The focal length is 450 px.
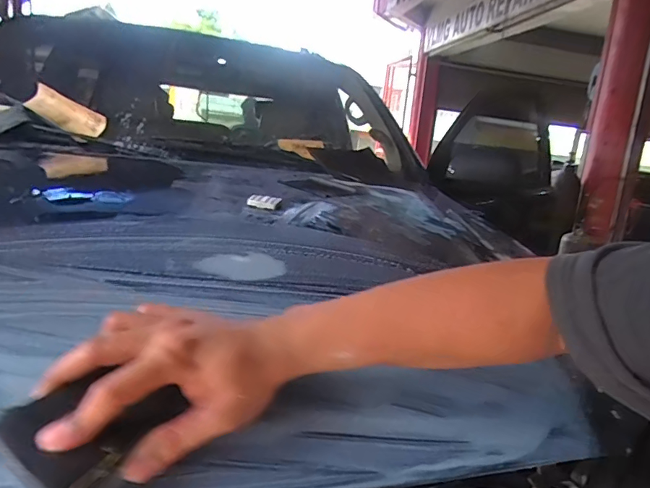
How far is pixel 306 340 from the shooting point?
0.336m

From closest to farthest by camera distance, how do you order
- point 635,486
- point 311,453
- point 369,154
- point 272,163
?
1. point 311,453
2. point 635,486
3. point 272,163
4. point 369,154

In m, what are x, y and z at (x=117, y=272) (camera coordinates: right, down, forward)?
(-0.217, 0.030, 0.499)

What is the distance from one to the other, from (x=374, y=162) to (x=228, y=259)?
998 millimetres

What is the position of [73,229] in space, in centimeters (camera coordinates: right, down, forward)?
(-30.8, -1.7, 58.8)

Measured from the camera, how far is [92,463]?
0.272 meters

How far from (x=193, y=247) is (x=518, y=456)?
1.408 ft

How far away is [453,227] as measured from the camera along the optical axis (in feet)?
3.025

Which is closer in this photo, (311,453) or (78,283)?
(311,453)

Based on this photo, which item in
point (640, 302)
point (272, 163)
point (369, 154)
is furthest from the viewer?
point (369, 154)

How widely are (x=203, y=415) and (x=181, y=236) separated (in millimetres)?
357

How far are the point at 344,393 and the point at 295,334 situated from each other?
0.078 m

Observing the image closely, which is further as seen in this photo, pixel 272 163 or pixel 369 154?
pixel 369 154

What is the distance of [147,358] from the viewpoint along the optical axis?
0.982 ft

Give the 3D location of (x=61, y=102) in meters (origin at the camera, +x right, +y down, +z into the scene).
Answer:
(-0.728, -0.392, 1.327)

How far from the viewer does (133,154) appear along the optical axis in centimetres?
121.5

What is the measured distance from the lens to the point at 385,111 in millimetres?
1776

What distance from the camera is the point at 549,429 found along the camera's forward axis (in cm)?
39.6

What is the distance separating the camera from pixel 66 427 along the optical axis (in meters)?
0.278

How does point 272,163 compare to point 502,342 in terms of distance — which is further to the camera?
point 272,163

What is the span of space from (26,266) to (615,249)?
0.554 meters

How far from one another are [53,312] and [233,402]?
0.721 feet

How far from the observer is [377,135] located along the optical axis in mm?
1710
